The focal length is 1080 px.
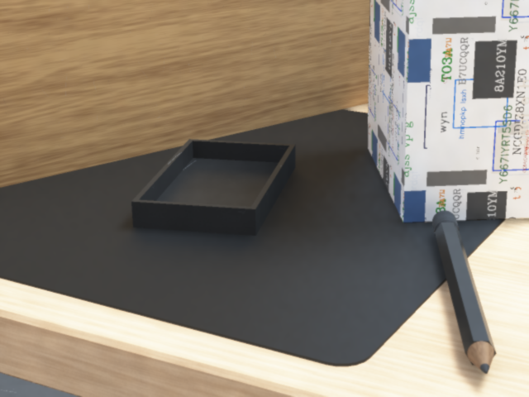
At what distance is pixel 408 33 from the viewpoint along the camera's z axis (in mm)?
451

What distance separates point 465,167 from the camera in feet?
1.551

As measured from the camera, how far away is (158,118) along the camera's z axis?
22.76 inches

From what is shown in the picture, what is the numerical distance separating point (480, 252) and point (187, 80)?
20.5cm

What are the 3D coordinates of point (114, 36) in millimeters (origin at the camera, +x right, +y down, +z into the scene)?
(-76, -82, 549)

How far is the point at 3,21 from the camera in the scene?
0.512 metres

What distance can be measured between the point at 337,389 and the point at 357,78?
334mm

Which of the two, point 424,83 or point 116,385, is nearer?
point 116,385

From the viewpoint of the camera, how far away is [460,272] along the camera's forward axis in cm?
40.8

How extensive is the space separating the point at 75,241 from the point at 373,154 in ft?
0.567

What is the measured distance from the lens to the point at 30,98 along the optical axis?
531mm

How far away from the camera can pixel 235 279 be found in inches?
16.90

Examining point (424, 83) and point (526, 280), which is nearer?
point (526, 280)

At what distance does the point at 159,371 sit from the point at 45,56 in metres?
0.212

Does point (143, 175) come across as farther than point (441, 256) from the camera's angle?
Yes

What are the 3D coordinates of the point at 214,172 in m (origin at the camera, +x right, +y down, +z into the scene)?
(-0.025, -0.013, 0.541)

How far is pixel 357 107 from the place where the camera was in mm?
663
